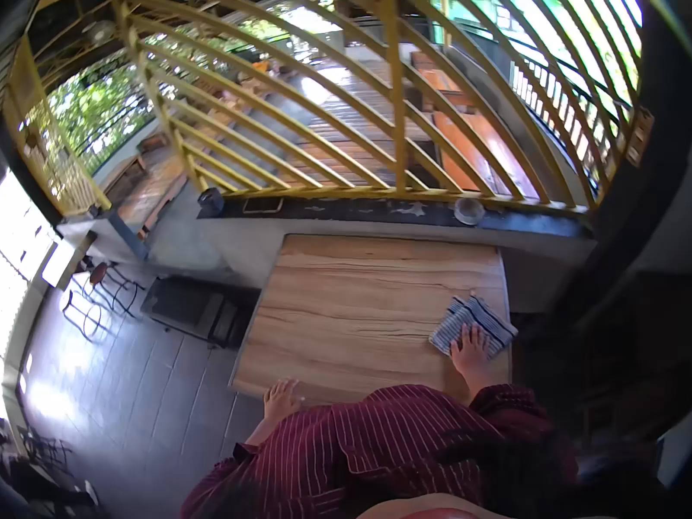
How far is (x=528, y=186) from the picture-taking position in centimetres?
108.9

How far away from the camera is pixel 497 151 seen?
1571 millimetres

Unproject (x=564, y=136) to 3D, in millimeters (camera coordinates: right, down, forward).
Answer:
(733, -400, 582)

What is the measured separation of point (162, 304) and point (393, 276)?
1.907 meters

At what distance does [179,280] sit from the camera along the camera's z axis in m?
1.645

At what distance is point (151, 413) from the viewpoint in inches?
49.44

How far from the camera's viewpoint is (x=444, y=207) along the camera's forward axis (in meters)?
0.896

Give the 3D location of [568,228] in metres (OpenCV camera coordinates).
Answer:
(0.892, -0.117, 0.776)

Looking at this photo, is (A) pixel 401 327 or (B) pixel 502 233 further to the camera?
(B) pixel 502 233

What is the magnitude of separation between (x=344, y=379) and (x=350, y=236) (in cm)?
51.0

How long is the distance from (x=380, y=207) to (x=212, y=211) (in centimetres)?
71.7

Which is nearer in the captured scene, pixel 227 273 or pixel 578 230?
pixel 578 230

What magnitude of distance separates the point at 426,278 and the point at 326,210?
44.0 cm

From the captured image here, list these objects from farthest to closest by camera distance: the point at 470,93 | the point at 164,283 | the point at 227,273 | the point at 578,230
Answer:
the point at 164,283
the point at 227,273
the point at 578,230
the point at 470,93

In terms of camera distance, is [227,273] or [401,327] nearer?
[401,327]

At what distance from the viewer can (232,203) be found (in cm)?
107.9

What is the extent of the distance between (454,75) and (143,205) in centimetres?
272.0

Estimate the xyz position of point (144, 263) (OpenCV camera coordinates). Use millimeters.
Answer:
(-1680, 40, 1753)

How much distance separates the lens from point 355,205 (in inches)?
37.96

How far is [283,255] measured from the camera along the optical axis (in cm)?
96.9

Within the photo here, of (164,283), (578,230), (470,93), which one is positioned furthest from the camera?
(164,283)

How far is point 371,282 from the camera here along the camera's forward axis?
0.861 meters

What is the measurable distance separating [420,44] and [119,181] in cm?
412.6
